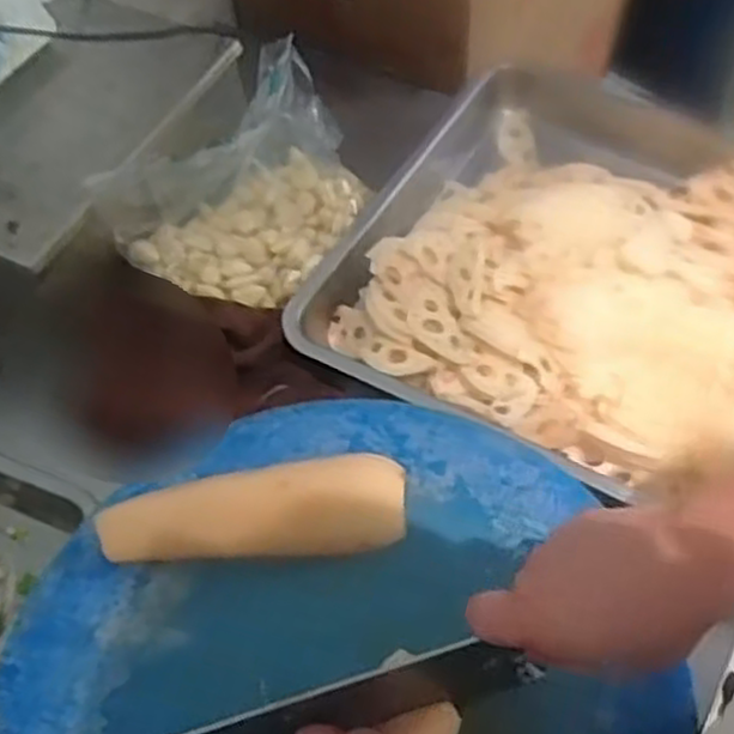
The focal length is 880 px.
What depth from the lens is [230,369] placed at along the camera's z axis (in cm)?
72.9

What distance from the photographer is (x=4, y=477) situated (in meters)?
0.683

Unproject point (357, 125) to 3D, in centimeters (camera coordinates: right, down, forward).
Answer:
(-0.9, -25.2, 95.2)

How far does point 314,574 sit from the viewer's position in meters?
0.567

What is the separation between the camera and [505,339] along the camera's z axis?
0.661 meters

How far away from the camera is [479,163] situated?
0.885 meters

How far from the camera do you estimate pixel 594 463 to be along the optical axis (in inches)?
25.77

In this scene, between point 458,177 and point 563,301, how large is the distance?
27.2cm

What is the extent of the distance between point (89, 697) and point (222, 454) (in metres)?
0.178

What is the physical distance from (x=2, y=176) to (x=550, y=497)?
1.618 ft

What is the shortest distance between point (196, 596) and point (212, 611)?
0.048 ft

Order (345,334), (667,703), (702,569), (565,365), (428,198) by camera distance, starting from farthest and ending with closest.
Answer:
(428,198) → (345,334) → (565,365) → (667,703) → (702,569)

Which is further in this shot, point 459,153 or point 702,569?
point 459,153

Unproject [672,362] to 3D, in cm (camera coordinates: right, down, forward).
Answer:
(23.0, -0.3, 65.6)

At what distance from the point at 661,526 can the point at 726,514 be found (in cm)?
3.2

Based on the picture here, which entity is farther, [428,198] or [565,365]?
[428,198]

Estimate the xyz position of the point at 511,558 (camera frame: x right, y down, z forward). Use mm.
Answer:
(94, 124, 557)

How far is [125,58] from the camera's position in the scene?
0.740 m

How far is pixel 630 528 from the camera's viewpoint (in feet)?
1.373

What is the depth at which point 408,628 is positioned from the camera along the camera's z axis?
540mm

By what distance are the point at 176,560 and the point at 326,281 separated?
0.303m

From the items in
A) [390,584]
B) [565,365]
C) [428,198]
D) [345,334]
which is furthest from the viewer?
[428,198]
